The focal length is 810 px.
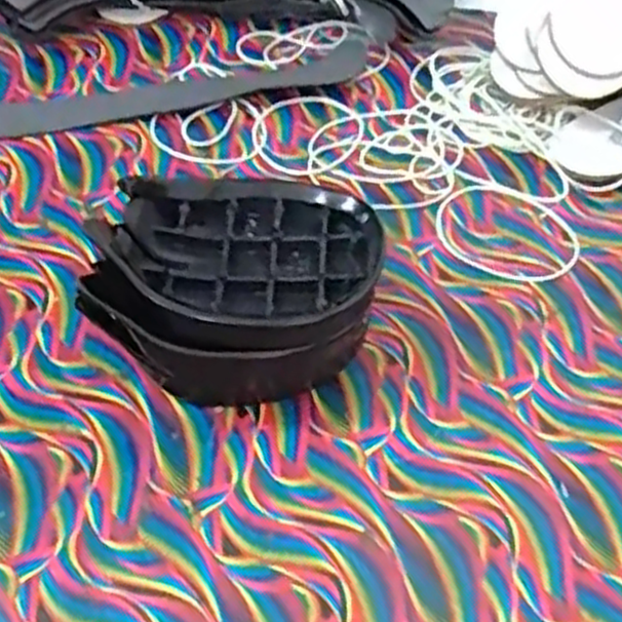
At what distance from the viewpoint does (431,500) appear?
14.70 inches

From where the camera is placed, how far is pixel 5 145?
49.7 centimetres

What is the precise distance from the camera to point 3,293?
0.432m

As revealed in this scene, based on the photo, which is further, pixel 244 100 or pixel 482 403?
pixel 244 100

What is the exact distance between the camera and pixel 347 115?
53.3cm

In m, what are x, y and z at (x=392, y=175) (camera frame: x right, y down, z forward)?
(0.050, -0.084, 0.501)

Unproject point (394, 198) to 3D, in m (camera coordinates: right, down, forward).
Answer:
(0.050, -0.068, 0.489)

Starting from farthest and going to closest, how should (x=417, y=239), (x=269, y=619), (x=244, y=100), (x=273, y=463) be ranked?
(x=244, y=100) > (x=417, y=239) > (x=273, y=463) > (x=269, y=619)

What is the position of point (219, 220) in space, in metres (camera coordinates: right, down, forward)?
(-0.044, -0.043, 0.382)

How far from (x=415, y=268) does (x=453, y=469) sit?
0.122 metres

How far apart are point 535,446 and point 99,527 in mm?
207

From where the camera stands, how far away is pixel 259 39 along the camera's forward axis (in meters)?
0.581

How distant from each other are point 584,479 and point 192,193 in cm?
22.7

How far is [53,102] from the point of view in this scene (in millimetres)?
526

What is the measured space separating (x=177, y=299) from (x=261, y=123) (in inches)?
8.54

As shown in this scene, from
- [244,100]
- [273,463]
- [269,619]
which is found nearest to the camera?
[269,619]

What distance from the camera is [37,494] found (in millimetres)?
363

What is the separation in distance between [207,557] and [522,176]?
0.304 m

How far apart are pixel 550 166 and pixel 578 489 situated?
219mm

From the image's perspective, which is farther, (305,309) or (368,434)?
(368,434)

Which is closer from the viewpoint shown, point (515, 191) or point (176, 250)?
point (176, 250)

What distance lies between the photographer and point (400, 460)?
1.254 feet

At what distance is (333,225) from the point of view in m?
0.383
